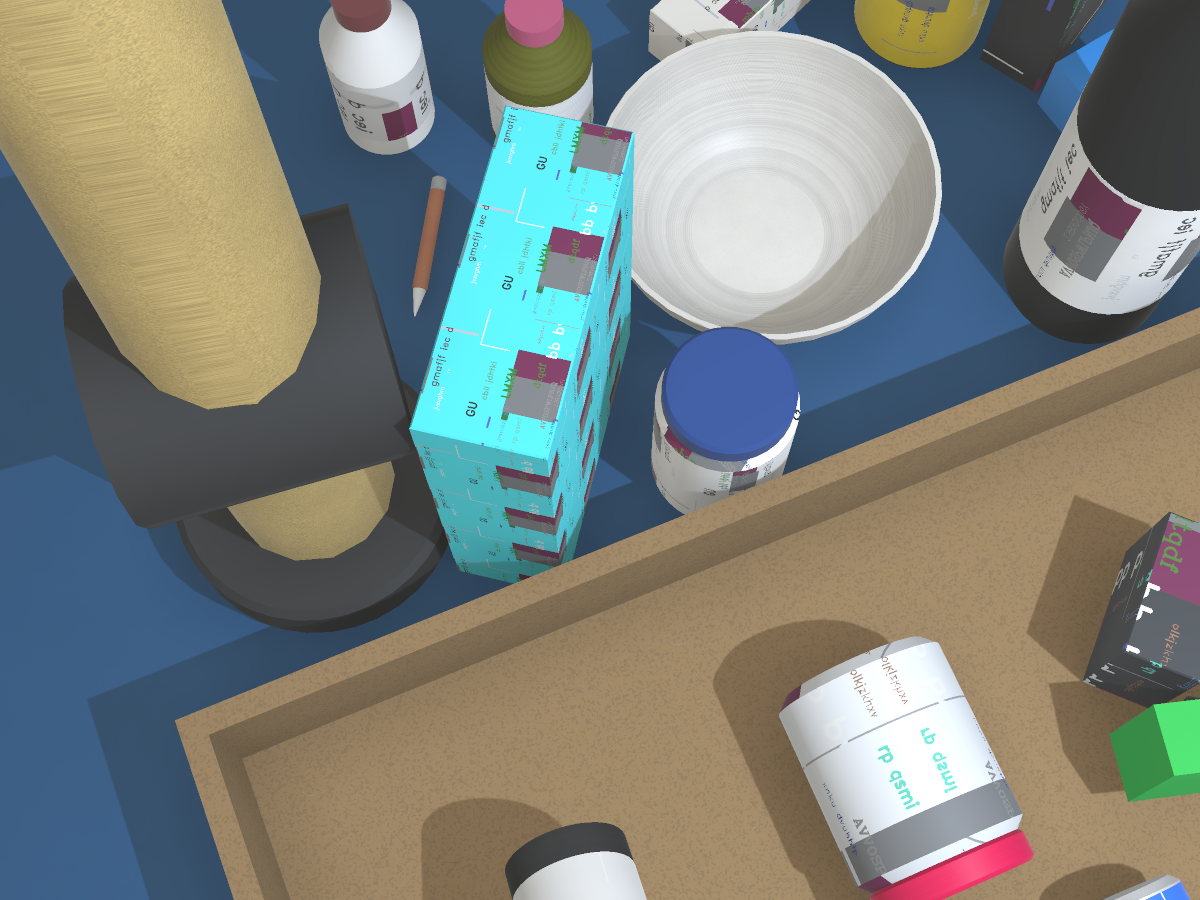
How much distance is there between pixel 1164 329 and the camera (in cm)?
81.5

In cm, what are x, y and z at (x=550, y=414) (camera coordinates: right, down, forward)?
(-2.0, -1.4, 65.1)

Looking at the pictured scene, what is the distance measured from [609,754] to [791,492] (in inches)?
6.36

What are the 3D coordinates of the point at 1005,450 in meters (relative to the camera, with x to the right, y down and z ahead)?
(0.216, 0.000, 0.871)

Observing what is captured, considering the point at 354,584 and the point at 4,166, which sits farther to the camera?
the point at 4,166

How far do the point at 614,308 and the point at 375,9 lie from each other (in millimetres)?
205

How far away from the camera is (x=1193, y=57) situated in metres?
0.665

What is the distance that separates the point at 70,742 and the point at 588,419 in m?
0.313

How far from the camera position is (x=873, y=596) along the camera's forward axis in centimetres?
84.5

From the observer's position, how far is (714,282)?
903mm

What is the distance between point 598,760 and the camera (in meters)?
0.819

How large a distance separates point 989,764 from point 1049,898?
9.6 cm

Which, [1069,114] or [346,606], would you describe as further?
[1069,114]

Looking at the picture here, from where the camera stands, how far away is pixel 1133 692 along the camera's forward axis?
0.811m

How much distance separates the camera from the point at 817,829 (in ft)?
2.646

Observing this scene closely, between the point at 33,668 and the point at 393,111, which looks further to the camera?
the point at 393,111

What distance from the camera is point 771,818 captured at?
31.83 inches

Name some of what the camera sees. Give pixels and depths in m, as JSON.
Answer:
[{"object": "box", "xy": [530, 345], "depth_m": 0.661}, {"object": "jar", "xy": [905, 774], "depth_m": 0.733}]
